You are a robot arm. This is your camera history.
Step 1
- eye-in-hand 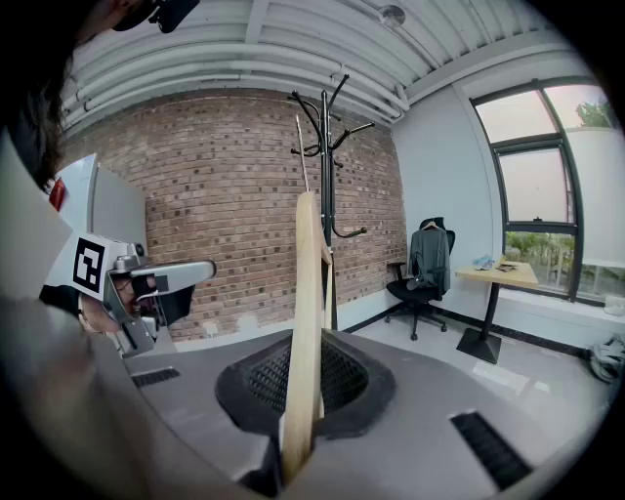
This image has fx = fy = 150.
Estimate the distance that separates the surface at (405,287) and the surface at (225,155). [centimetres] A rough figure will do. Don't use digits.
Two hundred six centimetres
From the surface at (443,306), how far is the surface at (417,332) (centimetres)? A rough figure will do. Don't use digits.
Fifty-two centimetres
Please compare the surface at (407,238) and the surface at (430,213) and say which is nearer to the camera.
The surface at (430,213)
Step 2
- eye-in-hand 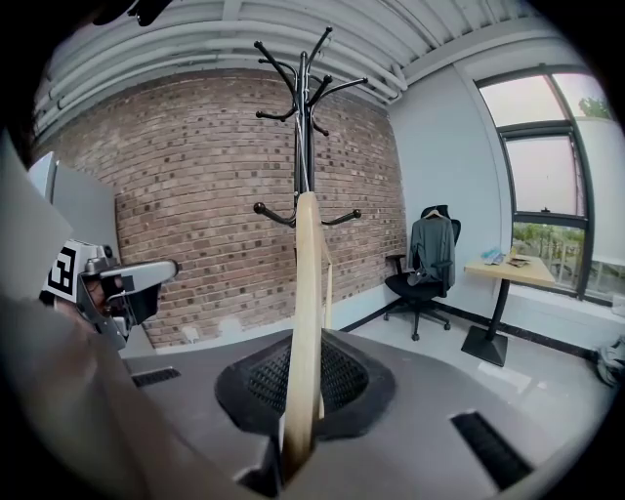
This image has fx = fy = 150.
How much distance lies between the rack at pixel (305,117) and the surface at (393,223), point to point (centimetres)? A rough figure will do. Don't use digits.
One hundred fifty-five centimetres
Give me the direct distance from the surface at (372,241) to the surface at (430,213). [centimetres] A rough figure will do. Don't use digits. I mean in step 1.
Eighty-six centimetres
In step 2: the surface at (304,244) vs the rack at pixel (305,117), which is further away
The rack at pixel (305,117)
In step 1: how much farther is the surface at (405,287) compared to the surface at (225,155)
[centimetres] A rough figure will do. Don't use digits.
Fifty-three centimetres
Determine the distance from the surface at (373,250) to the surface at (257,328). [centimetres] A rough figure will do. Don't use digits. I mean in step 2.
One hundred twenty-seven centimetres
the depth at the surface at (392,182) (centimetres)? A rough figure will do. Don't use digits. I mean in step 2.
One hundred fifty centimetres
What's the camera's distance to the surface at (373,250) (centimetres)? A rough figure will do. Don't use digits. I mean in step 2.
One hundred forty-four centimetres
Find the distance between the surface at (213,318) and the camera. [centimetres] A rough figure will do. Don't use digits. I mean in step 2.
Eighty-five centimetres
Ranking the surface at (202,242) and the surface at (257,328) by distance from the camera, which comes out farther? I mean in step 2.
The surface at (257,328)
